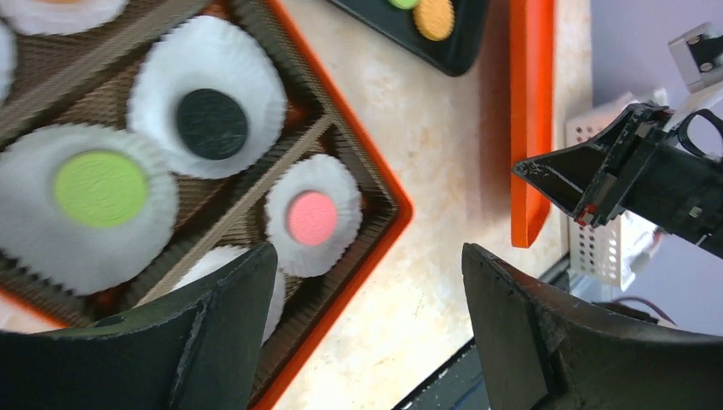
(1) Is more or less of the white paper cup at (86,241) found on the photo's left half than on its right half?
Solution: more
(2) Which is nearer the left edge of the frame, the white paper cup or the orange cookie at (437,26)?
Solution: the white paper cup
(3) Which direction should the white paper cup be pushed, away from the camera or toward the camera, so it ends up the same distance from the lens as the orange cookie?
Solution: away from the camera
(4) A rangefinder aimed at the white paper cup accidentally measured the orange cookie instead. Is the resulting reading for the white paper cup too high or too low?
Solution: too high
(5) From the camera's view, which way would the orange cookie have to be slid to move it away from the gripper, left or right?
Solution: right
